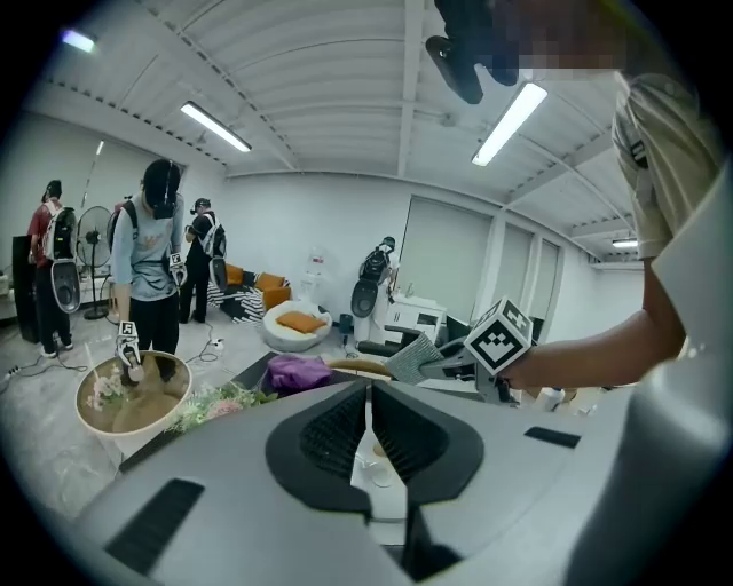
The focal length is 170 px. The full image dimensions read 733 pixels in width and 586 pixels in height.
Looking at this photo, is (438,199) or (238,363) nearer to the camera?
(238,363)

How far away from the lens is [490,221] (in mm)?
2654

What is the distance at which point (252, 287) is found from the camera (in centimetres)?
274.0

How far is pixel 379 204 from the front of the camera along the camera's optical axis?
272.5 centimetres

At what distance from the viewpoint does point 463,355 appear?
0.253 metres

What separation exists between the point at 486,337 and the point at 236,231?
13.867ft

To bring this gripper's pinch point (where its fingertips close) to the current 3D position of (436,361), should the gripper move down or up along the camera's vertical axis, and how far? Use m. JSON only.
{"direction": "down", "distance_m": 0.073}

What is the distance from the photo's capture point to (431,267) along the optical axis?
9.394 feet

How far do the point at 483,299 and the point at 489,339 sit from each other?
3079 millimetres

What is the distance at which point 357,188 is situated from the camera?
2.718m

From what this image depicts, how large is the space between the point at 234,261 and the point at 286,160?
2.251 m

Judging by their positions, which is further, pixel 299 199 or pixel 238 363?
pixel 299 199

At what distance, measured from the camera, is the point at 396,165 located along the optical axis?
7.896 ft

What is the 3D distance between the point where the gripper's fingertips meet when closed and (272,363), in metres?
0.407

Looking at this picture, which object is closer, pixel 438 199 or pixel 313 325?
pixel 313 325

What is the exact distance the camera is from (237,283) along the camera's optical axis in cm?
291.8

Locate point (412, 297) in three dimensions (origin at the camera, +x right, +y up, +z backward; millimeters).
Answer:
(797, -48, -2838)

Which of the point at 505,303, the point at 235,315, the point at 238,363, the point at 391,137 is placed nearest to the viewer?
the point at 505,303

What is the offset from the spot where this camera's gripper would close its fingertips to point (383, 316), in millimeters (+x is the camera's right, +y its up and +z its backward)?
(228, -243, -2158)

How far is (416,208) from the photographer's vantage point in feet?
9.088

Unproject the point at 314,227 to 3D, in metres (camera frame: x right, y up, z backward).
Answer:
(-0.895, 1.182, -2.864)

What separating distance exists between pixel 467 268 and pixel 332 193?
2729 mm

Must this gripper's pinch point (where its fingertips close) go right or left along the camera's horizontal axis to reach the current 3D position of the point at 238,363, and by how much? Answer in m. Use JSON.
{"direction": "left", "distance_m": 1.264}

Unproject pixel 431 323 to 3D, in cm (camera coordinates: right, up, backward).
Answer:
(95.6, -42.4, -240.1)

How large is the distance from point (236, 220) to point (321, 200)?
76.32 inches

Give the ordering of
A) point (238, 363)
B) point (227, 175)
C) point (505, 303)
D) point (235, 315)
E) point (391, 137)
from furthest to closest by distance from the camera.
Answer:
1. point (227, 175)
2. point (235, 315)
3. point (391, 137)
4. point (238, 363)
5. point (505, 303)

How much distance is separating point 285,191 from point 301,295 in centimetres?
204.9
